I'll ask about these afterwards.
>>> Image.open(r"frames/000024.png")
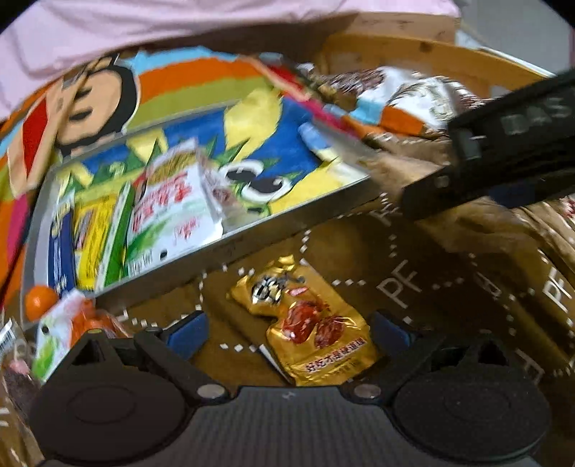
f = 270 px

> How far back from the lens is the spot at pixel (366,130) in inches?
11.9
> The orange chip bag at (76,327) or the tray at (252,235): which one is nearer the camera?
orange chip bag
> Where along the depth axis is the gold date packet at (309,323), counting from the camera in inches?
5.6
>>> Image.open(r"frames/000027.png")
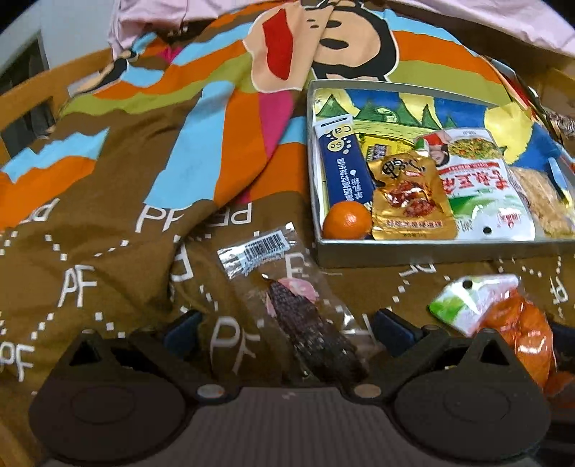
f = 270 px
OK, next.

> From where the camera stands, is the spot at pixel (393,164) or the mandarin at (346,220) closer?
mandarin at (346,220)
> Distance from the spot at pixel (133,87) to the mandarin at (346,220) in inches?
16.9
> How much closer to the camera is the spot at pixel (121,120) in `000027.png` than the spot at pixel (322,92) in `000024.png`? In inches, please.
7.6
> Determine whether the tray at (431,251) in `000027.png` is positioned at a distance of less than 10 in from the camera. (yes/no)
Yes.
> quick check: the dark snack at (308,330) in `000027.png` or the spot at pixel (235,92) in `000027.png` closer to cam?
dark snack at (308,330) in `000027.png`
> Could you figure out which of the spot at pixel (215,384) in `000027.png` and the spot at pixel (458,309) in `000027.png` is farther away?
spot at pixel (458,309) in `000027.png`
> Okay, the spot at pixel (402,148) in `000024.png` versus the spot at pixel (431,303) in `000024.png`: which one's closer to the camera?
spot at pixel (431,303) in `000024.png`
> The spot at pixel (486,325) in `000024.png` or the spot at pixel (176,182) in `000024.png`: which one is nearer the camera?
spot at pixel (486,325) in `000024.png`
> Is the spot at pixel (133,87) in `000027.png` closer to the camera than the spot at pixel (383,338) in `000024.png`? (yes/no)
No.
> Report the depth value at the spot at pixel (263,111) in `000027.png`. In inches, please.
9.5
